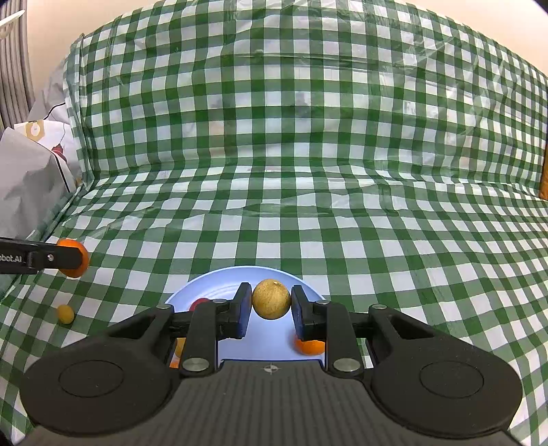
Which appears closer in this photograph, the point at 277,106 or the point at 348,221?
the point at 348,221

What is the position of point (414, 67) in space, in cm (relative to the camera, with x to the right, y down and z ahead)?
(32.2, -36.5, 42.4)

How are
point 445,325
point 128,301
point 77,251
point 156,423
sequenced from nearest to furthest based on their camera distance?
point 156,423 → point 77,251 → point 445,325 → point 128,301

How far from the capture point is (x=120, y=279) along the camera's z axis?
32.4 cm

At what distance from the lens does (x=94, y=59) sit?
414mm

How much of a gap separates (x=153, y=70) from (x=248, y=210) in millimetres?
391

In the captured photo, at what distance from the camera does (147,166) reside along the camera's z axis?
549mm

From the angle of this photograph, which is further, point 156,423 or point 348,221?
point 348,221

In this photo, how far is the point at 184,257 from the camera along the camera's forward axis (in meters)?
0.357

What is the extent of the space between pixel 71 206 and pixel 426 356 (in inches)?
25.75

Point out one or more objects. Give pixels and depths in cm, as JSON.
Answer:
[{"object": "pale blue plate", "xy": [223, 278], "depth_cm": 30.3}, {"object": "tiny yellow fruit", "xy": [65, 314], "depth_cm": 24.4}, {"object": "small tan-yellow round fruit", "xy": [271, 298], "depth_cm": 12.8}]

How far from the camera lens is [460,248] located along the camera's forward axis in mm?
349

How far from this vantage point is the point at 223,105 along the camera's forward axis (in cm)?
49.2

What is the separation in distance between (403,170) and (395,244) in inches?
10.32

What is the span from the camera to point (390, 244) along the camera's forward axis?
36.6 cm

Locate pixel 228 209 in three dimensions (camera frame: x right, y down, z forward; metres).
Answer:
(-0.074, -0.034, 0.432)

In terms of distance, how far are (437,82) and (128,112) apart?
0.724 meters

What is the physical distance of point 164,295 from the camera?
12.21 inches
